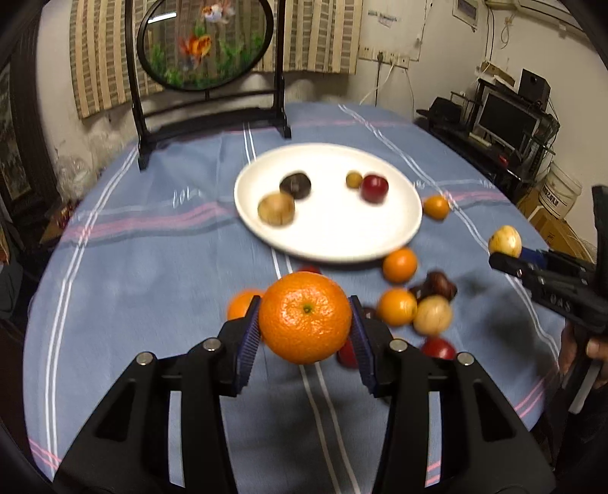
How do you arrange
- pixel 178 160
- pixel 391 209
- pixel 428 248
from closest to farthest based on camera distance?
pixel 428 248
pixel 391 209
pixel 178 160

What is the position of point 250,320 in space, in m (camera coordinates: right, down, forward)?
(-0.023, 0.034, 0.094)

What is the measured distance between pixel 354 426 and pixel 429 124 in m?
1.488

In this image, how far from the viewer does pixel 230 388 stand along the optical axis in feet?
0.203

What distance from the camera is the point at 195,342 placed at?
0.599 ft

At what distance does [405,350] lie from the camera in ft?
0.236

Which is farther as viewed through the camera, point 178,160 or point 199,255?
point 178,160

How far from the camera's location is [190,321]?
196 mm

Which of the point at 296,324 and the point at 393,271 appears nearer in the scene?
the point at 296,324

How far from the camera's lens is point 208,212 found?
0.953 ft

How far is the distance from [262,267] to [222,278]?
0.044 metres

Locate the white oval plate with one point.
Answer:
(380, 247)

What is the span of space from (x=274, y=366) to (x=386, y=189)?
26.2 centimetres

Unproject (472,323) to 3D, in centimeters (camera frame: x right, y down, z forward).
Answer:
(18.9, 9.3, 20.1)

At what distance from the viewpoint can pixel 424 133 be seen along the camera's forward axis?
1.911 feet

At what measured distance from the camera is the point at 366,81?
3.413ft

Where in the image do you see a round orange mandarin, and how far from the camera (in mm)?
(305,317), 93 mm

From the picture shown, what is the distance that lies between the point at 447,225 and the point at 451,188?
0.112m

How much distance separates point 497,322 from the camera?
0.649 feet
